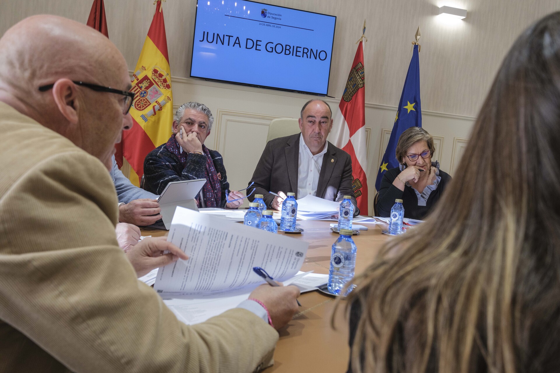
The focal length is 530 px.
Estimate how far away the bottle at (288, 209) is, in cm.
221.0
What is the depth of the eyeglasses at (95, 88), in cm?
87.3
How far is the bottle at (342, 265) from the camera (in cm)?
131.6
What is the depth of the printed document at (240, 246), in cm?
114.0
